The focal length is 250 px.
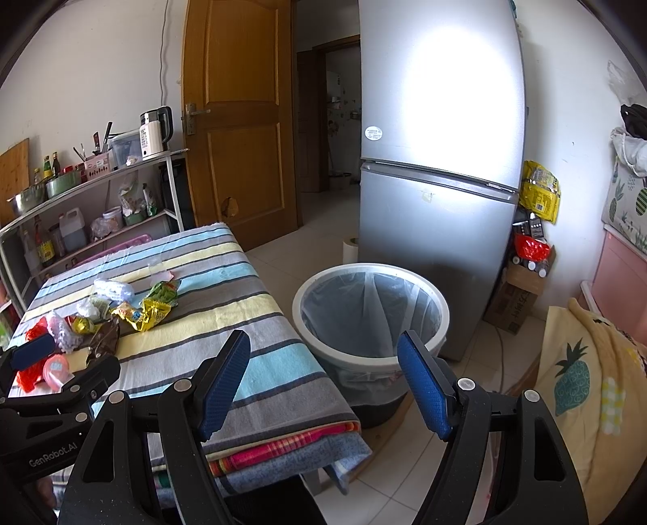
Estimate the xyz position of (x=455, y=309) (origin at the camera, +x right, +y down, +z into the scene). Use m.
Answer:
(0.410, 0.116, 0.679)

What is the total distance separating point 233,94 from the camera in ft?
3.564

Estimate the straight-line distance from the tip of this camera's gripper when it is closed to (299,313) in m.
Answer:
0.229

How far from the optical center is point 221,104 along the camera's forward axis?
3.483 ft

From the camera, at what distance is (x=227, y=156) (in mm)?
1238

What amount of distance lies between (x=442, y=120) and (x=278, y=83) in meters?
1.286

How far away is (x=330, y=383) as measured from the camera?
21.0 cm

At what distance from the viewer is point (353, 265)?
461mm

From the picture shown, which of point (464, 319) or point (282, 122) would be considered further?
point (282, 122)

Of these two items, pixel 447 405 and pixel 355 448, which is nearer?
pixel 447 405

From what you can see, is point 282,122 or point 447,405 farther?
point 282,122

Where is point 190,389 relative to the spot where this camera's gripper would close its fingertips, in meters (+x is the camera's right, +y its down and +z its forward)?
(-0.045, 0.003, -0.061)

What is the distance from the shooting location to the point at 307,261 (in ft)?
4.804

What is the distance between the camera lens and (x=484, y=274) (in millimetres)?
573

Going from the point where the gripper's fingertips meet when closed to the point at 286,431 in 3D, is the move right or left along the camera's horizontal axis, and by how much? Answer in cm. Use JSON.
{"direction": "left", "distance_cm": 2.7}

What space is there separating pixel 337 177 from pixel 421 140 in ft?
8.972

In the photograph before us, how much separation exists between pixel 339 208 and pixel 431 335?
2.086m

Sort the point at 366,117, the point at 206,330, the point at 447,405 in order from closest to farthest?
1. the point at 447,405
2. the point at 206,330
3. the point at 366,117

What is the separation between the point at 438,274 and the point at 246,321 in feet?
1.930

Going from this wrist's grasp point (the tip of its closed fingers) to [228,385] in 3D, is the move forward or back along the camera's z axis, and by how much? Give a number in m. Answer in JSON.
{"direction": "back", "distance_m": 0.045}

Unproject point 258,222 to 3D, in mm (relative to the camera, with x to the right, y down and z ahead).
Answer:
(-417, -324, 1573)

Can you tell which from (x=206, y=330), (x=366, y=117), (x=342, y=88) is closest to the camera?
(x=206, y=330)

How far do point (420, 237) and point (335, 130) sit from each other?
2936 millimetres

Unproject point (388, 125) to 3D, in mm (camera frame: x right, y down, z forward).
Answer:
(185, -409, 594)

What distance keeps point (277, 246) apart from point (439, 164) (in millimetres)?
1254

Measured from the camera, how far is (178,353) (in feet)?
0.754

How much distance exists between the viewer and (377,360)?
10.81 inches
